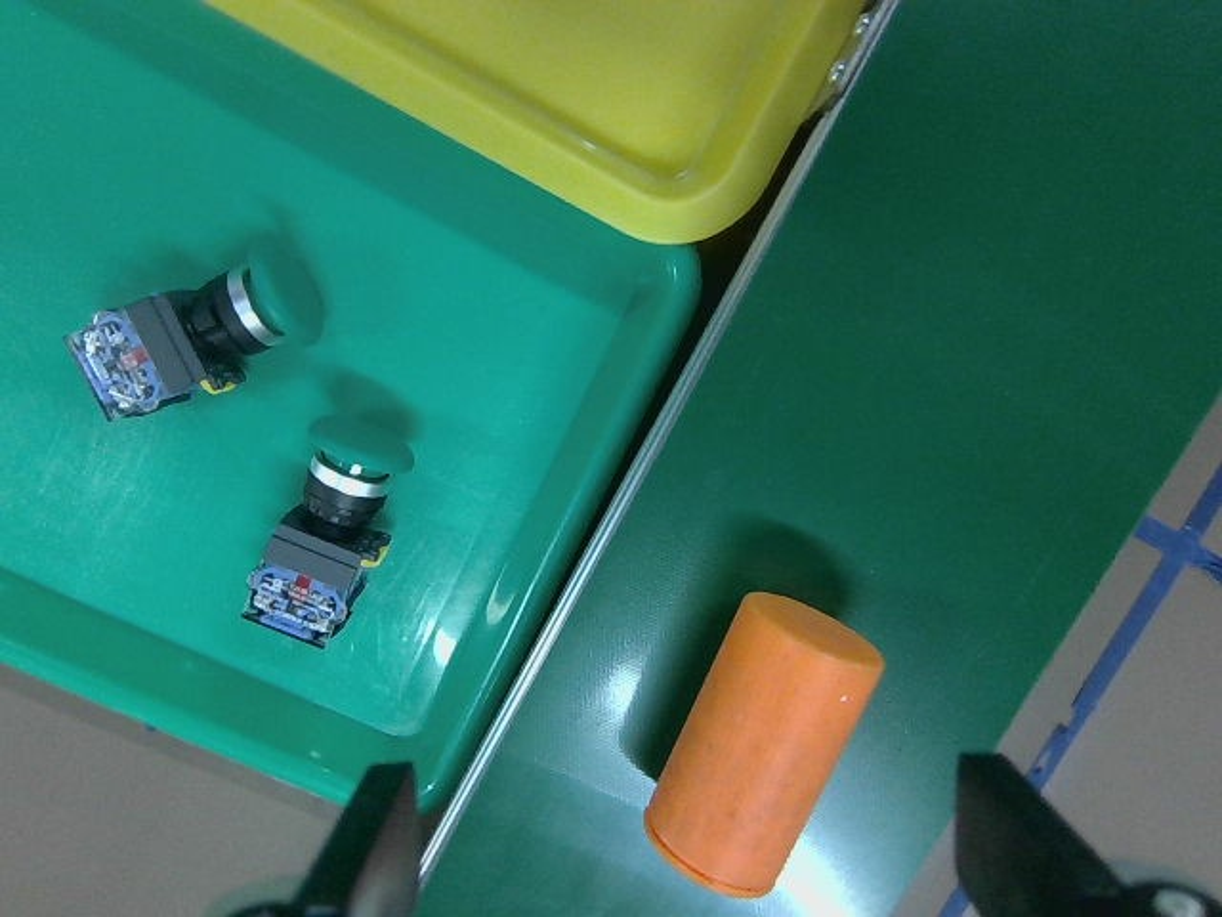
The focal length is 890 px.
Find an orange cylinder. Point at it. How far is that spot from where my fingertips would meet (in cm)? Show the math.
Where the fingertips would meet: pixel (680, 778), depth ~ 16.0 cm
Orange cylinder: pixel (778, 707), depth ~ 25.8 cm
Ahead = object depth - fingertip depth = 25.8 - 16.0 = 9.8 cm
Right of the fingertips ~ 3.6 cm
Down from the fingertips ~ 1.5 cm
Distance = sqrt(ahead**2 + right**2 + down**2) = sqrt(9.8**2 + 3.6**2 + 1.5**2) = 10.5 cm
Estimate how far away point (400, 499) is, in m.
0.34
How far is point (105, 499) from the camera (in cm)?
33.9
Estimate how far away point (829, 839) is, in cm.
30.0
